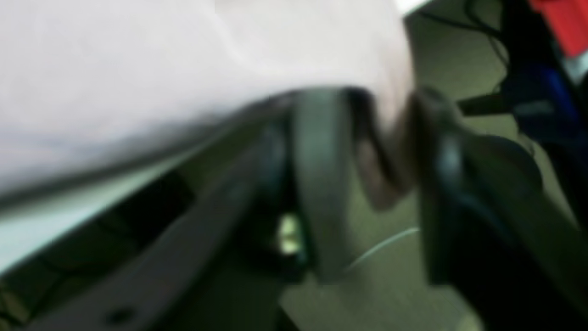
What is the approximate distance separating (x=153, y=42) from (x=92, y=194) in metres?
0.046

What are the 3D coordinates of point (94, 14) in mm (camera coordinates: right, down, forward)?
(-44, -34, 113)

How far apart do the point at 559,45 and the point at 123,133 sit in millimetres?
133

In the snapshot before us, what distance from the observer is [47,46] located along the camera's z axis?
0.378 ft

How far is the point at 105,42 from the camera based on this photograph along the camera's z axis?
0.113 m

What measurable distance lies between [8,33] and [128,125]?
0.033m

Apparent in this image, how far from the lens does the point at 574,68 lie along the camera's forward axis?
0.142 m

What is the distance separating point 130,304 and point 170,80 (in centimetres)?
6.0

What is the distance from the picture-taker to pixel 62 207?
0.133m

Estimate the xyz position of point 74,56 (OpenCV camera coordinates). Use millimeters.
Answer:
(-48, -25, 114)

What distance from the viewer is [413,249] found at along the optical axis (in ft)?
2.803

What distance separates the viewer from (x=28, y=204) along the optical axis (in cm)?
13.3

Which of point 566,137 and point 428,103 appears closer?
point 428,103

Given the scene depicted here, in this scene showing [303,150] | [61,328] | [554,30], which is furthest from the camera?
[554,30]

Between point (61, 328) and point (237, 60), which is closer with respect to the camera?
point (61, 328)

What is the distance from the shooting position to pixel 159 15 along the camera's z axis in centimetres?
11.1

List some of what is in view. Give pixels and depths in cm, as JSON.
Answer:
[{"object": "blue-and-red clamp", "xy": [580, 4], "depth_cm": 11.1}, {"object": "t-shirt", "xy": [90, 19], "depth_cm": 11.4}]

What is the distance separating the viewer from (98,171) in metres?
0.126
